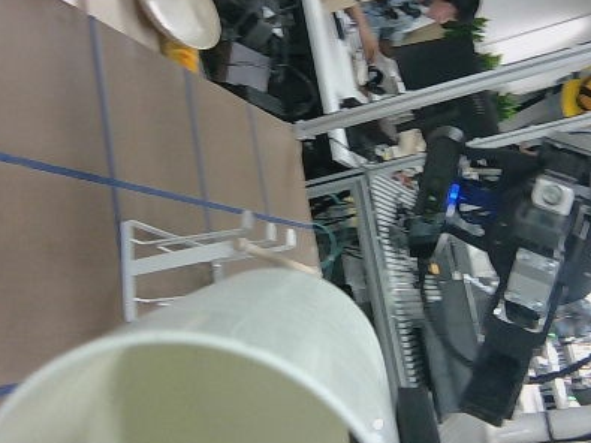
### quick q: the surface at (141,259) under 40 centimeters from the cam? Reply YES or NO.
NO

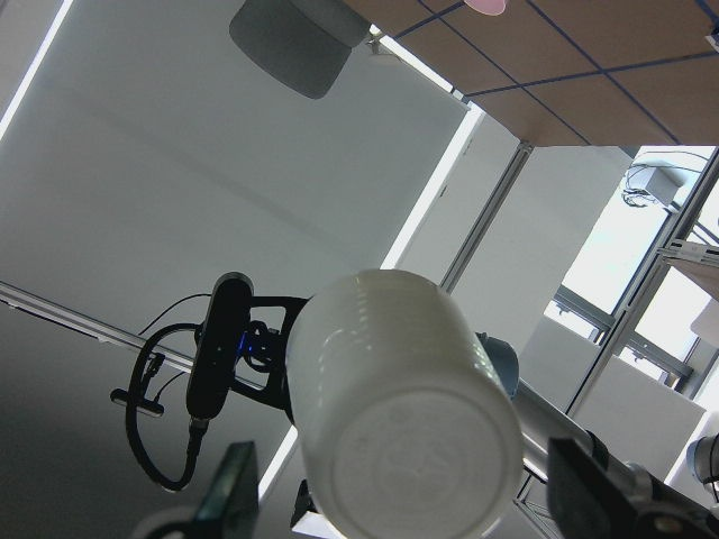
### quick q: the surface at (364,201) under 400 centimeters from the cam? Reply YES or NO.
YES

